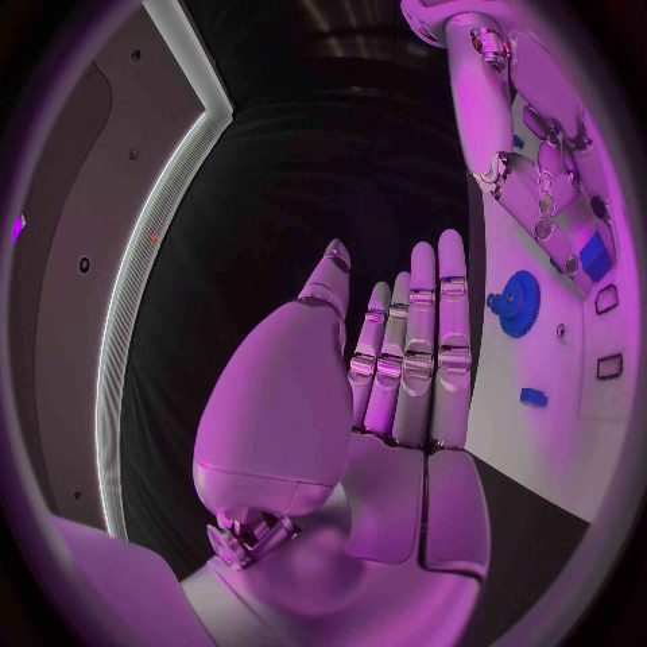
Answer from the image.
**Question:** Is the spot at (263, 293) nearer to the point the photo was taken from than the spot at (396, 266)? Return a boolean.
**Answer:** false

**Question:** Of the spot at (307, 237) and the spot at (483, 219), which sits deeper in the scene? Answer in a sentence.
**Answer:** I'd go with the spot at (307, 237).

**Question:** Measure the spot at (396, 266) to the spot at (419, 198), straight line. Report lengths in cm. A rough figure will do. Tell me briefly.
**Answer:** Around 27cm, point to point.

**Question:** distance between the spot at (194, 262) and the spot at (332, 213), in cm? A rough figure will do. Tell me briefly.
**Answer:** Approximately 76cm.

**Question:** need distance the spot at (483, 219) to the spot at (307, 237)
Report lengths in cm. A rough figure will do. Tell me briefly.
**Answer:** Around 57cm, point to point.

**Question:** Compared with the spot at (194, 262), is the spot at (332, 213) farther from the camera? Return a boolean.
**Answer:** false

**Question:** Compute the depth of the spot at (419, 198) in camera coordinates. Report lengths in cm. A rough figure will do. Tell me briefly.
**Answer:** Maybe 60cm.

